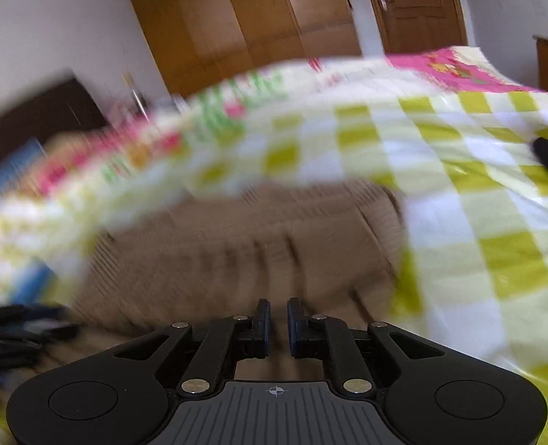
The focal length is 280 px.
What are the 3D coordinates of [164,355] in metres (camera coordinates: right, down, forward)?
(-0.030, 0.036, 0.065)

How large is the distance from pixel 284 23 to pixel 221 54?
1.823 feet

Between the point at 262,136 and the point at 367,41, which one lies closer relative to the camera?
the point at 262,136

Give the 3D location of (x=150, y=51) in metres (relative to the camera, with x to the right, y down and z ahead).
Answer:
(-1.087, -1.520, 1.922)

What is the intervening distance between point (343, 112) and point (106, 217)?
457mm

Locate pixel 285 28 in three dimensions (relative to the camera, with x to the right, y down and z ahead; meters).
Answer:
(0.077, -1.440, 1.674)

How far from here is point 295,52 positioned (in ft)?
5.900

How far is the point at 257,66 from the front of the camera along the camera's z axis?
1.913 m

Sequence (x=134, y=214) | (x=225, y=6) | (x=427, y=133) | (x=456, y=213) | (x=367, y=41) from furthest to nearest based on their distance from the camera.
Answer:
(x=367, y=41) > (x=225, y=6) > (x=134, y=214) > (x=427, y=133) > (x=456, y=213)

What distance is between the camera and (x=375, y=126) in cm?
33.6

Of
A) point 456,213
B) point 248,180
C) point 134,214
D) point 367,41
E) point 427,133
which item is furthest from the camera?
point 367,41

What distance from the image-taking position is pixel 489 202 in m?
0.179

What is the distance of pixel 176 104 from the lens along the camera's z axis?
1.687m

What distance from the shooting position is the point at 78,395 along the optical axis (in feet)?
0.137

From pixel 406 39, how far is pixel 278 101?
2.347 meters

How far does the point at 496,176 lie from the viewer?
0.199m

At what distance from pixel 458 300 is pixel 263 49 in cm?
217.6

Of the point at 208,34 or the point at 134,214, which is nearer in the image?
the point at 134,214

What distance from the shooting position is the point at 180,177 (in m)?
0.446

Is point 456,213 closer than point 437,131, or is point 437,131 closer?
point 456,213

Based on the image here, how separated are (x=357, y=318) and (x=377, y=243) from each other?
6.0cm

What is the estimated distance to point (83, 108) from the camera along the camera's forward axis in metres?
1.231

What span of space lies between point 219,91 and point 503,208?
3.011 ft
